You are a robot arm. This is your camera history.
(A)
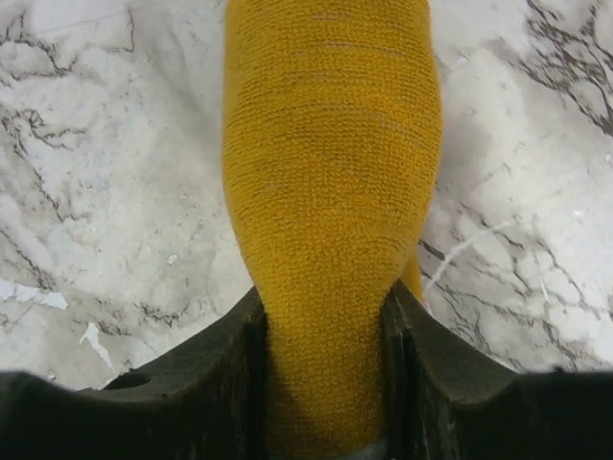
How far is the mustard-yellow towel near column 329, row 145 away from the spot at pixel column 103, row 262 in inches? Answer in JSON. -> {"result_in": 4.6}
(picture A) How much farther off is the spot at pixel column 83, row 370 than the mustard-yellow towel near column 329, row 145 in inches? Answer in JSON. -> {"result_in": 3.2}
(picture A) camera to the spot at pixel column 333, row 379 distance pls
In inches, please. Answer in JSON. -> {"result_in": 4.2}
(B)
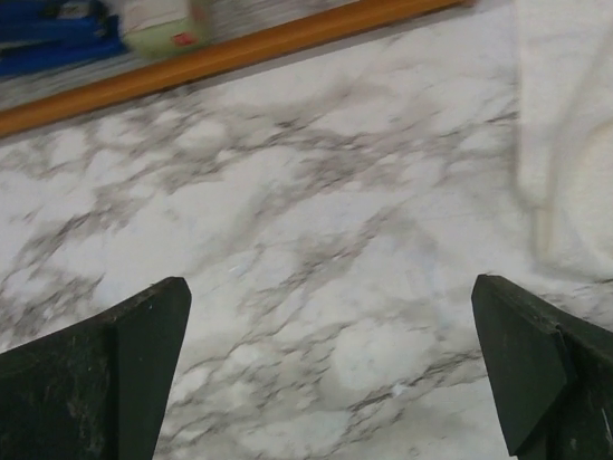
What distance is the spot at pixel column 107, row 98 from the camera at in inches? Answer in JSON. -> {"result_in": 15.5}
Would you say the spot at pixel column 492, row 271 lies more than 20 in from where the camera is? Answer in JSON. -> {"result": false}
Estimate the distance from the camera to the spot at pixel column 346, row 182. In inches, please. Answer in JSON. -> {"result_in": 13.1}
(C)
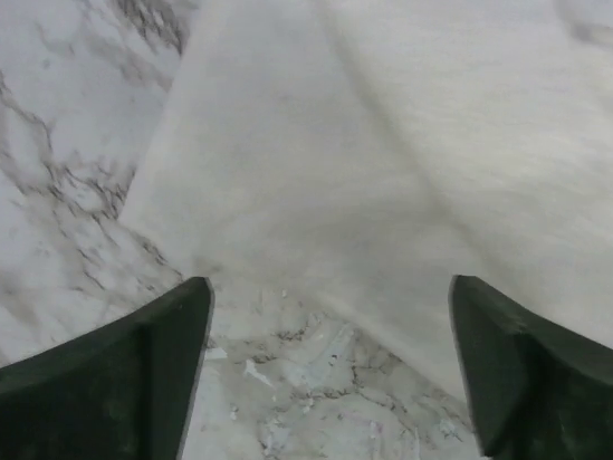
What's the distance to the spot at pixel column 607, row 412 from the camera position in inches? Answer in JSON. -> {"result_in": 2.3}
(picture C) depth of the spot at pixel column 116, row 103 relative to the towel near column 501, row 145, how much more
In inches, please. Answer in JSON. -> {"result_in": 3.0}
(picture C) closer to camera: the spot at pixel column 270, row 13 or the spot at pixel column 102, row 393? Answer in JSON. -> {"result": "spot at pixel column 102, row 393"}
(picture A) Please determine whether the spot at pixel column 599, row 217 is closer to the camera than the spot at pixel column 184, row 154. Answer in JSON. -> {"result": true}
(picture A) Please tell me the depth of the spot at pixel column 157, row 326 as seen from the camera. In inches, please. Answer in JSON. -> {"result_in": 7.3}
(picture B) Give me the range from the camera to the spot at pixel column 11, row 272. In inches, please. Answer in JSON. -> {"result_in": 16.5}
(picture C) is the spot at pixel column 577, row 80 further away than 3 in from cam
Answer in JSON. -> {"result": true}
